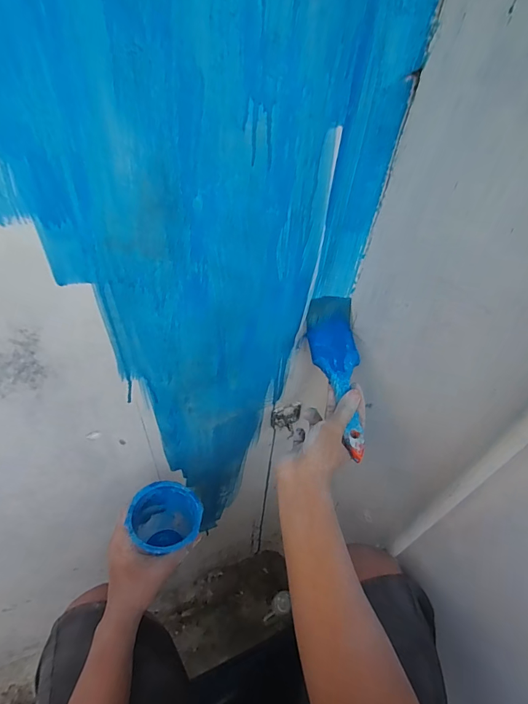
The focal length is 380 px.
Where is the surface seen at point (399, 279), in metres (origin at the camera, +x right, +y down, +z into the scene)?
(0.145, -0.075, 0.416)

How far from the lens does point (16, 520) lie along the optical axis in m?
0.525

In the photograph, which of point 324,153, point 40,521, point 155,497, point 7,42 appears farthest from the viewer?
point 40,521

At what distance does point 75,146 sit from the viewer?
0.908 ft

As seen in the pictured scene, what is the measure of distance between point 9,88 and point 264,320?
0.952 feet

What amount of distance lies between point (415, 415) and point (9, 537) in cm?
60.3

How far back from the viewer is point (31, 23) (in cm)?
23.2

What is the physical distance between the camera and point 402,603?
1.428ft

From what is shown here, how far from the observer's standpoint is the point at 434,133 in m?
0.338

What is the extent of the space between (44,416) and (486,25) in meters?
0.514

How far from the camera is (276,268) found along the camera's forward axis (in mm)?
419

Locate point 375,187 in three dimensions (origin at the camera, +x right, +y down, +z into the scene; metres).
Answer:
(0.113, -0.163, 0.403)

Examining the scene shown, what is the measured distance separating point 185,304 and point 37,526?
437mm

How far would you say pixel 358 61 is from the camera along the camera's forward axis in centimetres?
31.7

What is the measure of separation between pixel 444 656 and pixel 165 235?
0.615m

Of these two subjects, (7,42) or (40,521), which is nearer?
(7,42)

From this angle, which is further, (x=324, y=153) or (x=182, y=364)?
(x=182, y=364)

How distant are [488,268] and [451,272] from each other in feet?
0.124

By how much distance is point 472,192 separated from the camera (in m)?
0.315

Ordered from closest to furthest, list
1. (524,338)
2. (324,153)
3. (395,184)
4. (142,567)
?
(524,338)
(324,153)
(395,184)
(142,567)

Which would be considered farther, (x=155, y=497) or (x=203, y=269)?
(x=155, y=497)

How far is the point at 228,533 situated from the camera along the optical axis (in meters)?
0.956

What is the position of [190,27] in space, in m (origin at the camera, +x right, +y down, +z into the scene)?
(-0.046, -0.200, 0.262)
